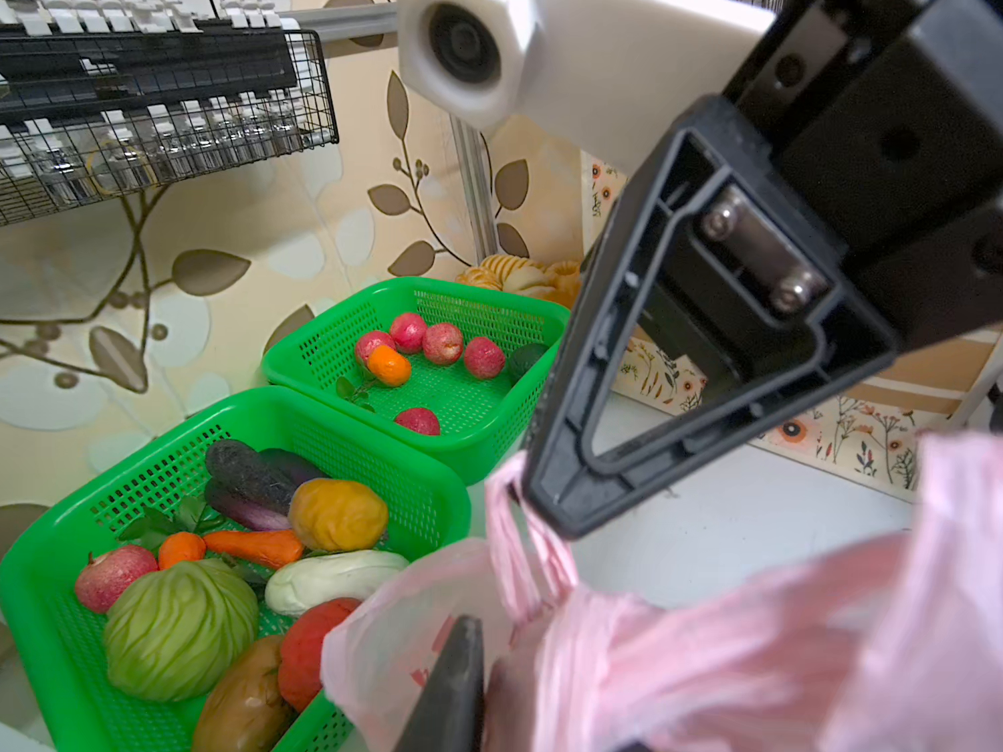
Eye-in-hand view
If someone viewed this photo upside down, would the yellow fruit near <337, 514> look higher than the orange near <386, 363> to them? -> yes
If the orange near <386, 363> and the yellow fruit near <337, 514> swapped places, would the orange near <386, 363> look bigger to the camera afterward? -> yes
